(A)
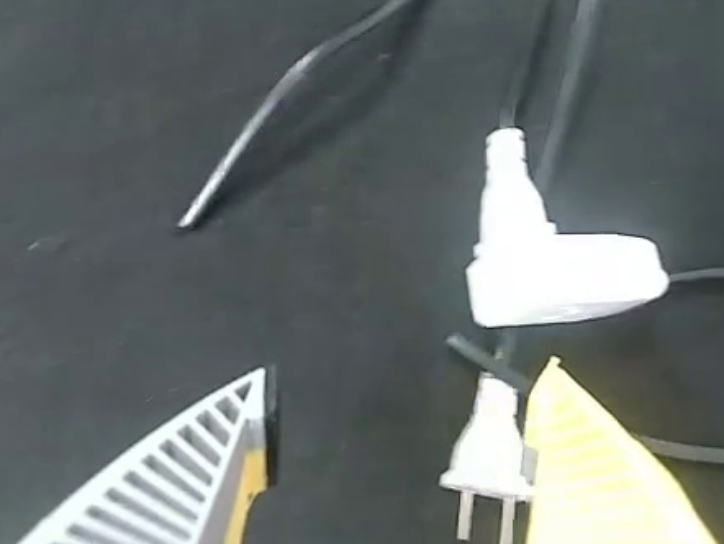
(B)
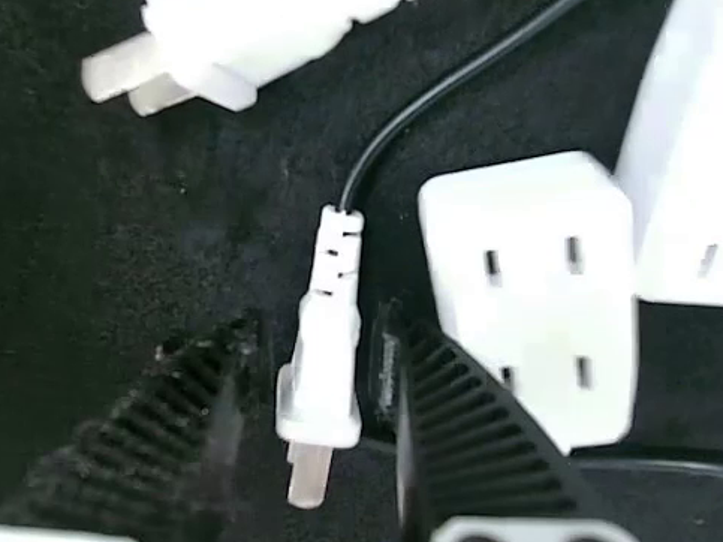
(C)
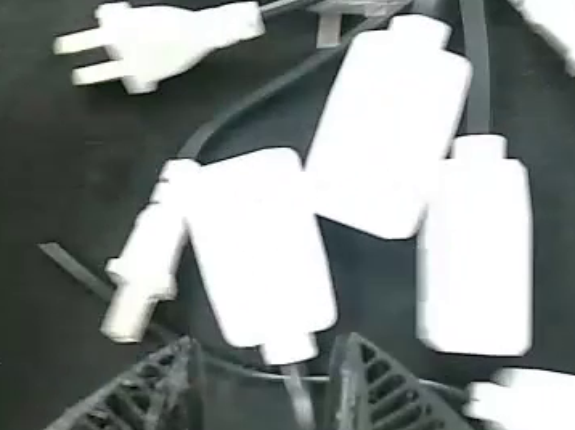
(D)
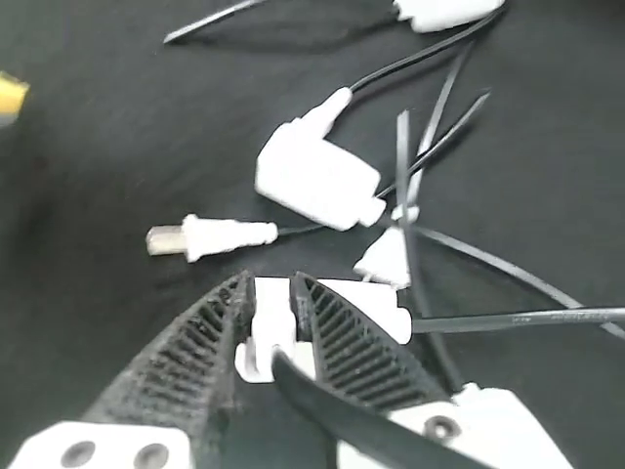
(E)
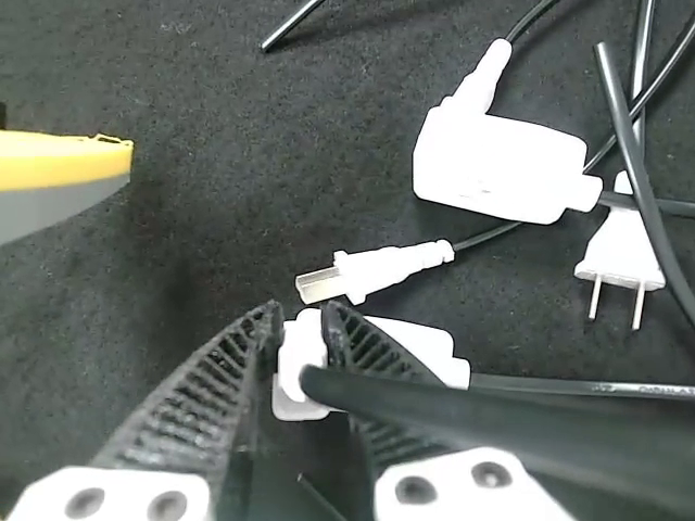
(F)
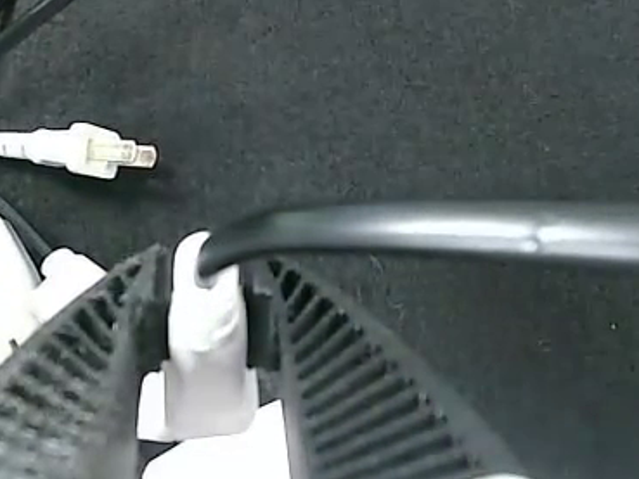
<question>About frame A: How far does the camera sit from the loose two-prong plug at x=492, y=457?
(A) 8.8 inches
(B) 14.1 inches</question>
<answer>A</answer>
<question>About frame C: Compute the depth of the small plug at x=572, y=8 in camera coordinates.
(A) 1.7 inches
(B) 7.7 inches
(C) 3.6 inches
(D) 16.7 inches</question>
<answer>B</answer>
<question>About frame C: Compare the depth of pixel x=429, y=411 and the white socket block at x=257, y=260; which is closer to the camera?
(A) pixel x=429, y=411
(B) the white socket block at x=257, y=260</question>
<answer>A</answer>
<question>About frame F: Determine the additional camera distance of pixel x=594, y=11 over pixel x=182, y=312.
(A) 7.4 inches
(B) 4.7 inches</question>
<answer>B</answer>
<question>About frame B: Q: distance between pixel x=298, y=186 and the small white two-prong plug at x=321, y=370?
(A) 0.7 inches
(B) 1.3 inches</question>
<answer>B</answer>
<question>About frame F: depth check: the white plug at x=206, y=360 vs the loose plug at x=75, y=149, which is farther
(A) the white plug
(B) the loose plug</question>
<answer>B</answer>
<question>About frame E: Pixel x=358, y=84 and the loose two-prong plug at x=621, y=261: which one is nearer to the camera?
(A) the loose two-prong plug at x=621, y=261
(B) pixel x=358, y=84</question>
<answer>A</answer>
